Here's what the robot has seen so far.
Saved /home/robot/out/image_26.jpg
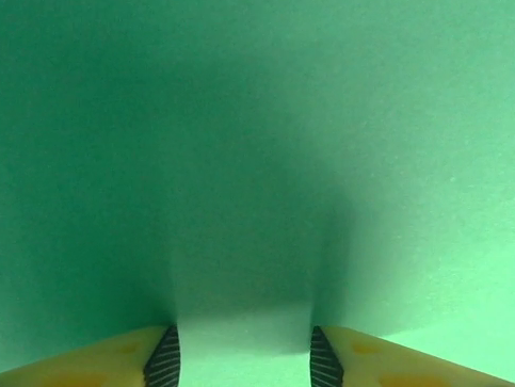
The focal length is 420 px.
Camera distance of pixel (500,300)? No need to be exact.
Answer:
100mm
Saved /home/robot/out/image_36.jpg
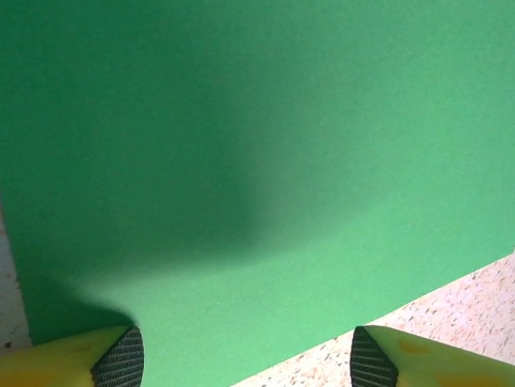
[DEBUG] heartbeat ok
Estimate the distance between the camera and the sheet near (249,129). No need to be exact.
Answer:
86mm
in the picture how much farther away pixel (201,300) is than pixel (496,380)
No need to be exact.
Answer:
31mm
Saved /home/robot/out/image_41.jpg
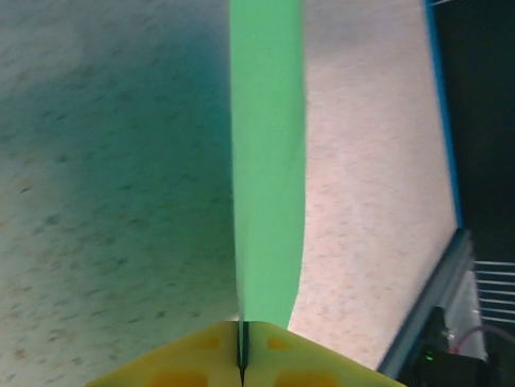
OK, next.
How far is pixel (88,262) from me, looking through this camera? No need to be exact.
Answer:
178mm
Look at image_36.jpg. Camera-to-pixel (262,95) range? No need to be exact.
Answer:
85mm
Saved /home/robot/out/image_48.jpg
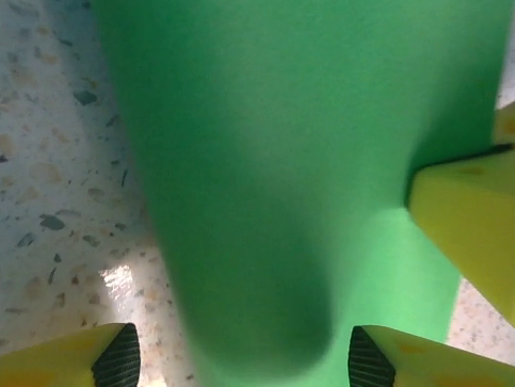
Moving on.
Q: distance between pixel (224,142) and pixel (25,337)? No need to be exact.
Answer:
60mm
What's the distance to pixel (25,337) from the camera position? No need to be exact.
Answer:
86mm
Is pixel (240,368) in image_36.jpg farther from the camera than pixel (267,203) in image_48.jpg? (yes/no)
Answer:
yes
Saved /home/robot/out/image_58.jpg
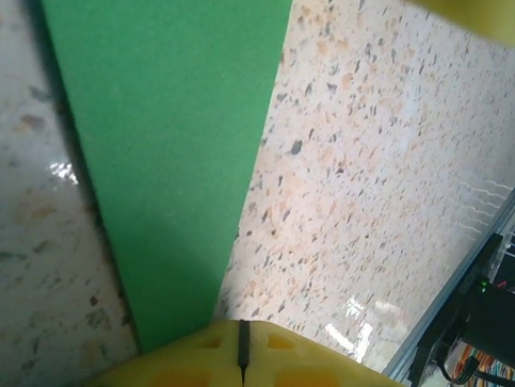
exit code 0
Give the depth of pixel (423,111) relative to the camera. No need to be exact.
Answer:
143mm
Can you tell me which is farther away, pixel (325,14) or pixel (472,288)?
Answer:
pixel (472,288)
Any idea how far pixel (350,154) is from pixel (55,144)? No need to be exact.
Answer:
79mm
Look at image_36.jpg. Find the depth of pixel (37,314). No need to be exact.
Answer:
76mm
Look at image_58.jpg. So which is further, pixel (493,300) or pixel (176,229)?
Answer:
pixel (493,300)
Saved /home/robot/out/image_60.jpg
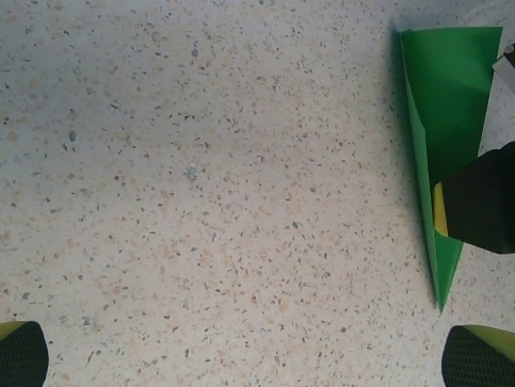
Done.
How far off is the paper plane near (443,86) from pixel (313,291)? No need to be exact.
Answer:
172mm
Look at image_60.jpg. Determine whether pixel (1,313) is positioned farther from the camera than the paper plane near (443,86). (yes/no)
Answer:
no
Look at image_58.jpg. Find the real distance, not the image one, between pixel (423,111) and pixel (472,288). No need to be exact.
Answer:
313mm
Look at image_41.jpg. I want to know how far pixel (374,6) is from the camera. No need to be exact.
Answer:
443mm
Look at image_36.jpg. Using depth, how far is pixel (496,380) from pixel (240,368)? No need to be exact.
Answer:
68mm
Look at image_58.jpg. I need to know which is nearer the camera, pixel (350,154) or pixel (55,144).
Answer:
pixel (55,144)
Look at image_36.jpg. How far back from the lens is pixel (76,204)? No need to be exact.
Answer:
72mm
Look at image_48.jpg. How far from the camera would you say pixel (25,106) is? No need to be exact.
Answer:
75mm
